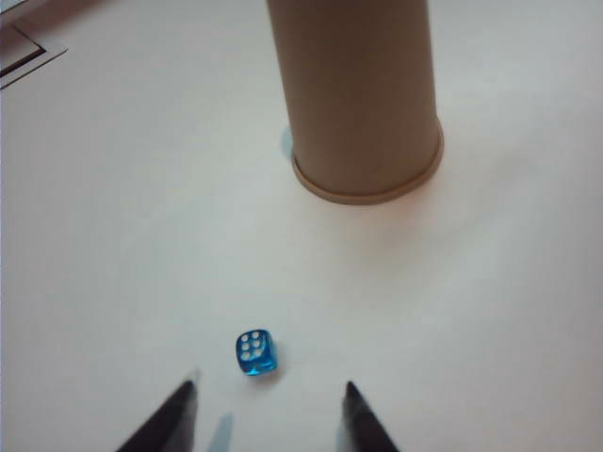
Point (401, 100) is 4 centimetres above the work surface.
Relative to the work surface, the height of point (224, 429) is 0 centimetres.
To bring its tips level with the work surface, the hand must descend 5 centimetres.
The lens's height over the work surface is 15 centimetres.
